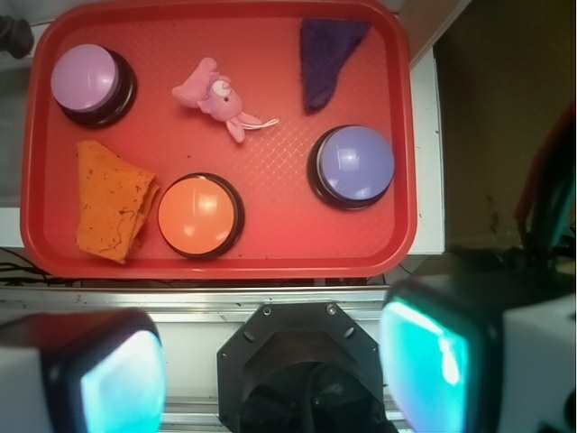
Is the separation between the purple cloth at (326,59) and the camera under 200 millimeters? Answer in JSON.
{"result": false}
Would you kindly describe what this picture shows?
The picture shows a red tray holding three round buttons, two pieces of cloth and a pink plush toy, with parts of a gripper visible along the bottom edge.
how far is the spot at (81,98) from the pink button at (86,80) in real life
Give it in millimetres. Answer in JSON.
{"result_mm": 19}
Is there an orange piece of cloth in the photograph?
Yes, there is an orange piece of cloth in the photograph.
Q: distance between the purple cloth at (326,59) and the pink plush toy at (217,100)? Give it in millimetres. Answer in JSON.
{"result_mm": 125}
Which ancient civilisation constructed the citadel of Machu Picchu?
The Inca civilisation constructed the citadel of Machu Picchu.
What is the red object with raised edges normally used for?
Carrying or holding items
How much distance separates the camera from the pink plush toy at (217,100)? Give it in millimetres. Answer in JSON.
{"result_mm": 279}
